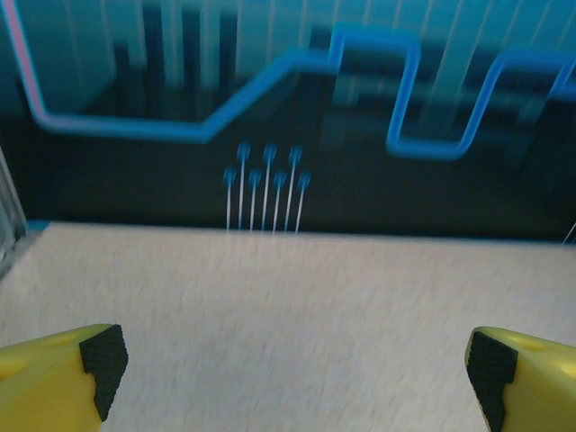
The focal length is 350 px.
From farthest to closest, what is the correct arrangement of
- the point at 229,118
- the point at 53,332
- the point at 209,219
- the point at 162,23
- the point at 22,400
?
the point at 209,219 > the point at 229,118 > the point at 162,23 > the point at 53,332 > the point at 22,400

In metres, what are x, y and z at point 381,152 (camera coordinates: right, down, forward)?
(0.137, -0.093, 0.516)

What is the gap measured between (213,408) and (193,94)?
0.362 m

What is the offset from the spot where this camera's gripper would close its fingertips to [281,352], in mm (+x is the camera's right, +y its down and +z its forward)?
(-8, 111, 278)

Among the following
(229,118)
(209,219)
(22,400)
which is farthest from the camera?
(209,219)

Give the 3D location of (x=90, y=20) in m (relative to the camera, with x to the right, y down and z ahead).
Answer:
(-0.227, -0.225, 0.399)

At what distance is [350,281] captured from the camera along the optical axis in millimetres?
477

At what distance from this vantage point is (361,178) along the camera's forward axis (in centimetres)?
53.6

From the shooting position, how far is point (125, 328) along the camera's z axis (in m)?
0.373

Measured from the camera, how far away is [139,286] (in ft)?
1.396

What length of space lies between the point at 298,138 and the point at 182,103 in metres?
0.162

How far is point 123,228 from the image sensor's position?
51.8 cm

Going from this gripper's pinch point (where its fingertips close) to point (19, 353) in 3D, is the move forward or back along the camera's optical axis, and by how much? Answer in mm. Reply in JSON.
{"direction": "back", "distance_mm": 20}

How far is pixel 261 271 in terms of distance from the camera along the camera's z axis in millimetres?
474

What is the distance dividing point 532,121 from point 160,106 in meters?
0.528

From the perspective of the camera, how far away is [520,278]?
523 millimetres

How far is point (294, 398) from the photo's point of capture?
33.1cm

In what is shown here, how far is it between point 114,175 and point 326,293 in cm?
34.1

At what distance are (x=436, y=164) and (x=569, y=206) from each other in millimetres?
274

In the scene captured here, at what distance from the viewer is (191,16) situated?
15.96 inches

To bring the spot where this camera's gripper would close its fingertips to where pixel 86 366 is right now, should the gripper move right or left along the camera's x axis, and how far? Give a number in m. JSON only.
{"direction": "left", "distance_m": 0.047}

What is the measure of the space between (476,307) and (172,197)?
0.454 meters

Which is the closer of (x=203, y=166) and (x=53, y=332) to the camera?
(x=53, y=332)

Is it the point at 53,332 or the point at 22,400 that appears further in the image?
the point at 53,332

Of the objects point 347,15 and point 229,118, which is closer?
point 347,15

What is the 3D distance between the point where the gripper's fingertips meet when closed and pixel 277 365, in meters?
0.290

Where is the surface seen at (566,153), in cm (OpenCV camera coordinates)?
(43.6, -9.7, 54.2)
